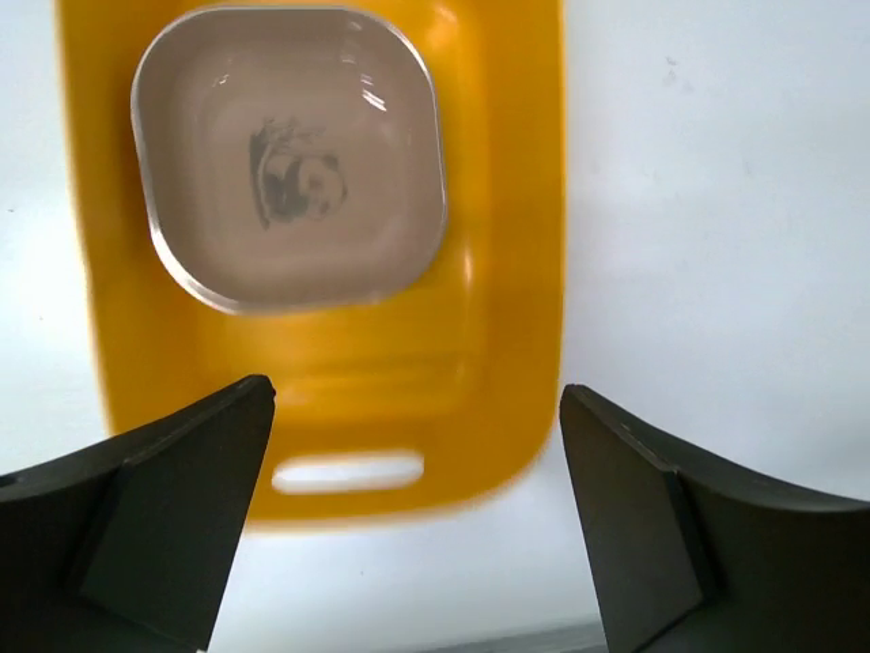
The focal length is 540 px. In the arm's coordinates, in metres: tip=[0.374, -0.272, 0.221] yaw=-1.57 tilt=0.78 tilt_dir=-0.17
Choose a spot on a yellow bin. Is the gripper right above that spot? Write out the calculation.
Yellow bin: pixel (442, 370)
Where the gripper would land: (374, 320)
Offset right in the picture ~ 0.046 m
Offset up in the picture ~ -0.035 m
Picture right, in the arm's axes = (cos(yaw), sin(yaw)) = (cos(-1.57), sin(-1.57)) = (0.001, -1.000)
Picture up, in the arm's axes = (-sin(yaw), cos(yaw)) = (1.000, 0.001)
Move = offset right * picture right + offset up * picture up = 0.046 * (0.001, -1.000) + (-0.035) * (1.000, 0.001) = (-0.035, -0.046) m
Target = tip + move = (0.374, -0.272) + (-0.035, -0.046) = (0.339, -0.318) m
Distance to move = sqrt((-0.035)**2 + (-0.046)**2) = 0.058 m
Lined up (within 0.02 m)? 0.058 >= 0.02, so no
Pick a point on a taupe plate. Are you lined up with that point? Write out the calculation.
Taupe plate: pixel (288, 142)
Where the gripper would land: (374, 320)
Offset right in the picture ~ -0.048 m
Offset up in the picture ~ 0.102 m
Picture right, in the arm's axes = (cos(yaw), sin(yaw)) = (cos(-1.57), sin(-1.57)) = (0.001, -1.000)
Picture up, in the arm's axes = (-sin(yaw), cos(yaw)) = (1.000, 0.001)
Move = offset right * picture right + offset up * picture up = -0.048 * (0.001, -1.000) + 0.102 * (1.000, 0.001) = (0.102, 0.048) m
Target = tip + move = (0.374, -0.272) + (0.102, 0.048) = (0.476, -0.224) m
Distance to move = sqrt(0.102**2 + 0.048**2) = 0.113 m
Lined up (within 0.02 m)? 0.113 >= 0.02, so no
